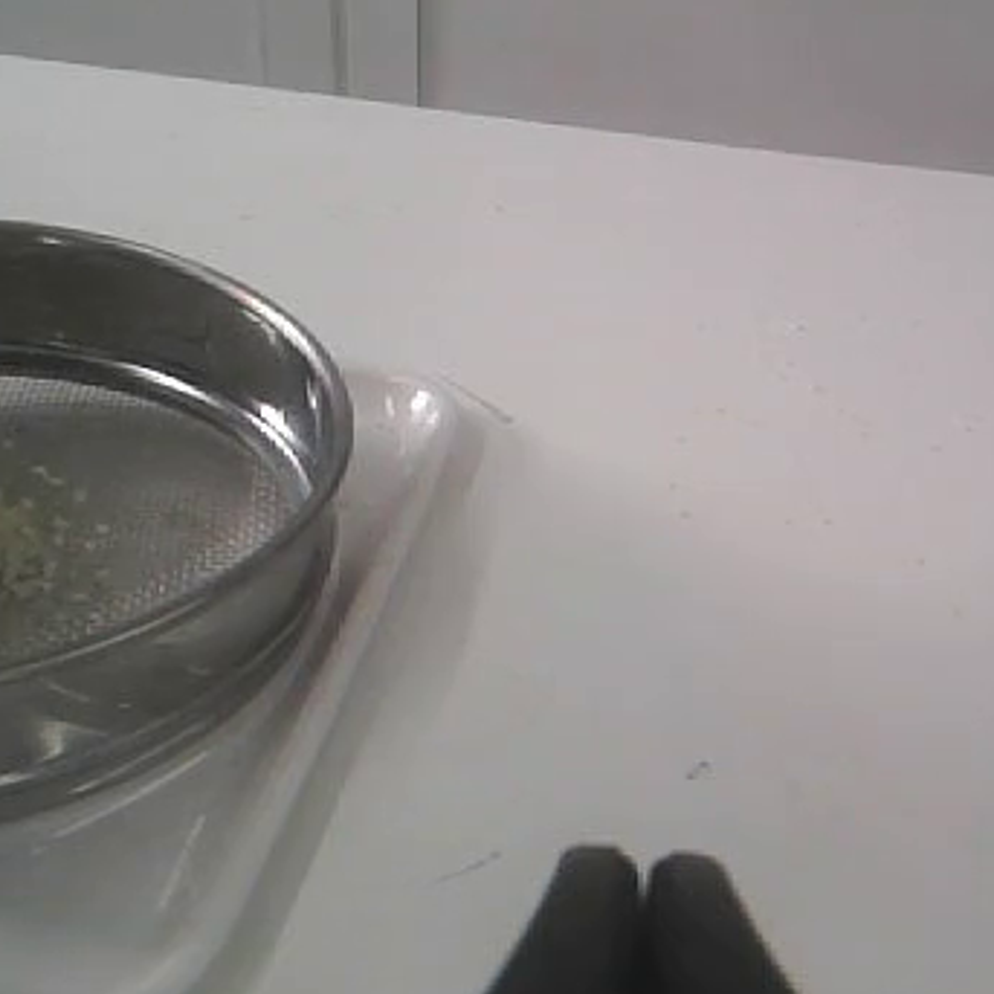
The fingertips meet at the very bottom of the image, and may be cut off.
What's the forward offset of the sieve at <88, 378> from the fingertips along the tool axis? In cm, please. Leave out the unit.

32.8

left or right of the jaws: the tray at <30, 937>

left

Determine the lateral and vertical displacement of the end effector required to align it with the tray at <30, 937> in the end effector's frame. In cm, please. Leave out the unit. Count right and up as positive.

-12.3, -9.8

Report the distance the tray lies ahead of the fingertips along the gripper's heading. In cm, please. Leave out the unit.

15.0

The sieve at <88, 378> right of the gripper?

No.

